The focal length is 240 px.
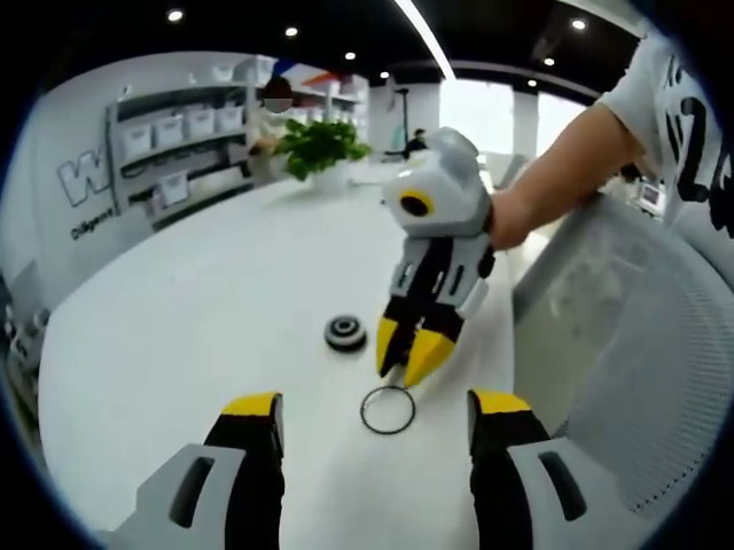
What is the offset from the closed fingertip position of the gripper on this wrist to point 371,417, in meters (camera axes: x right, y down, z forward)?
(-0.005, 0.053, 0.062)

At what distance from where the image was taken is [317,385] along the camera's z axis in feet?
0.673

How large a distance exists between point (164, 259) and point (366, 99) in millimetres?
4857

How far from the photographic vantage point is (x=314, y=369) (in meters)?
0.221

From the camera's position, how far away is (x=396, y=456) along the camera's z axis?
0.484 ft

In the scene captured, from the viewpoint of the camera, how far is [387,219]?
578 mm

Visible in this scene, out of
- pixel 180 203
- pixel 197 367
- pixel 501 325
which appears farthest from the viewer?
pixel 180 203

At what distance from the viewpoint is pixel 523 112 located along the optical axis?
3.291 metres

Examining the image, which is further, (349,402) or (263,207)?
(263,207)

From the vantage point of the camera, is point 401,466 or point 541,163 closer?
point 401,466

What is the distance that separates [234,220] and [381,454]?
770 millimetres

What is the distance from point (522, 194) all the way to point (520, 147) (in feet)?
16.930

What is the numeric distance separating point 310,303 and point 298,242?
0.708 feet

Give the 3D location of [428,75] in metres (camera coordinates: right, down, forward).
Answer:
(1.168, -4.355, 3.667)

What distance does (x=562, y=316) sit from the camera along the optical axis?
0.746 ft

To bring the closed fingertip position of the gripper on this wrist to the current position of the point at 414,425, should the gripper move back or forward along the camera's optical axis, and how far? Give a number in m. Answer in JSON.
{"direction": "forward", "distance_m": 0.054}

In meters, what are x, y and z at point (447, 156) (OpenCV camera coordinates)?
(0.053, -0.089, 0.151)

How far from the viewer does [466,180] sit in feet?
0.524

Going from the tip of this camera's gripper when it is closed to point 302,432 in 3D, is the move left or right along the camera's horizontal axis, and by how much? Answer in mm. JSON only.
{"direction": "left", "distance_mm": 61}

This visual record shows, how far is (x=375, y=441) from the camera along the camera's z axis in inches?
6.27

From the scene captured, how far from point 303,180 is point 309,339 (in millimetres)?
726

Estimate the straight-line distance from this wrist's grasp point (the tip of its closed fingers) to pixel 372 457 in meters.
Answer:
0.080

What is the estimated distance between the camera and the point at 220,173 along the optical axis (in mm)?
1995

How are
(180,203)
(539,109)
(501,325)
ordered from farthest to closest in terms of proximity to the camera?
1. (539,109)
2. (180,203)
3. (501,325)

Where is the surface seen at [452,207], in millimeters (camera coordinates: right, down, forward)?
(58, -53, 164)

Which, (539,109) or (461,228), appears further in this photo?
(539,109)

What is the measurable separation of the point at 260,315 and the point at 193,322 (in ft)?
0.368
